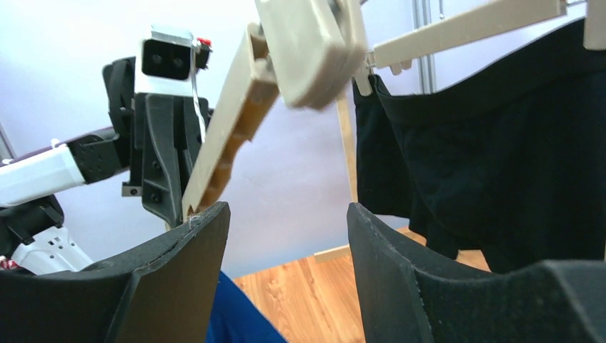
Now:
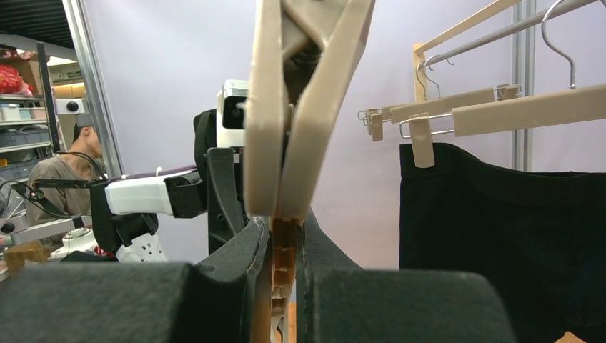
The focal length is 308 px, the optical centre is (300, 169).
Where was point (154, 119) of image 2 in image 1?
[51, 106]
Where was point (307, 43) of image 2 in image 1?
moved
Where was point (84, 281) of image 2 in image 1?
on the gripper
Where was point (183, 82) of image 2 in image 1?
[80, 62]
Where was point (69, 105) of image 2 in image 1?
out of view
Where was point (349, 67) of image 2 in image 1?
moved
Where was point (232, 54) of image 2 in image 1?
[134, 27]
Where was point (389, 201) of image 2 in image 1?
[318, 165]
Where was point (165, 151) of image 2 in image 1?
hidden
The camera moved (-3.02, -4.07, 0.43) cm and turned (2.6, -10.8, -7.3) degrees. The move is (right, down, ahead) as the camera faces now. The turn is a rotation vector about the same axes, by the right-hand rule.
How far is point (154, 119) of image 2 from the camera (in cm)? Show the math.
In image 1: (51, 106)
Lens distortion: small
Corrected for the turn = (51, 106) rotated by (-2.6, 10.8, 7.3) degrees = (144, 103)
Shift in y = 103 - 119 = -16 px
Pixels from centre = 103 - 169 = -66 px
Depth = (focal length · move down - pixels from centre · move ahead) / shift = (308 · (-4.07) - (-66) · 0.43) / (-16) = (-1253.56 - (-28.38)) / (-16) = -1225.18 / (-16) = 76.6 cm
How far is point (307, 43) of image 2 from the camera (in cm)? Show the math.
In image 1: it moved, so can't triangulate
Estimated depth ≈ 8.8 cm
